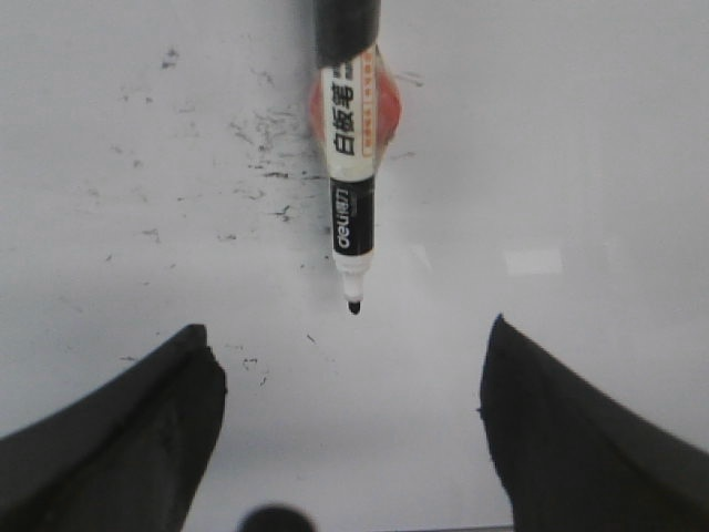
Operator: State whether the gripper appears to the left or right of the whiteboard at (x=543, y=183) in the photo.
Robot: Left
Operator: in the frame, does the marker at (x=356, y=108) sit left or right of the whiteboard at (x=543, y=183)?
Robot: Left
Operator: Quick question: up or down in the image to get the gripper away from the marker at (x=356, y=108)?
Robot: Down
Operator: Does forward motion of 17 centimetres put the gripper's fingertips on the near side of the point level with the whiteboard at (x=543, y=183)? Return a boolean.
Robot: False
